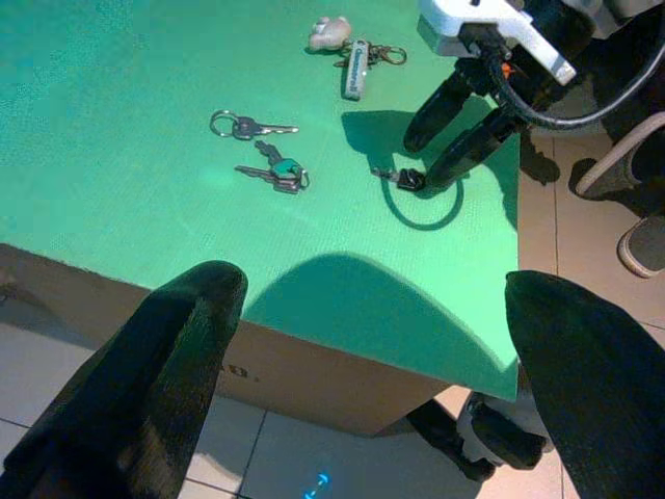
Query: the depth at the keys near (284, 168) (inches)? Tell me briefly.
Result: 12.4 inches or so.
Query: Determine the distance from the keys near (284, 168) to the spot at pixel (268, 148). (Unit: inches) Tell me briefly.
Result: Somewhere around 1.1 inches.
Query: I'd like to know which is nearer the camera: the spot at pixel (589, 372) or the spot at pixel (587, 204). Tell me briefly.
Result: Pretty sure it's the spot at pixel (589, 372).
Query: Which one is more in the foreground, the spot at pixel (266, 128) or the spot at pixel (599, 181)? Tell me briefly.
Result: The spot at pixel (266, 128) sits closer.
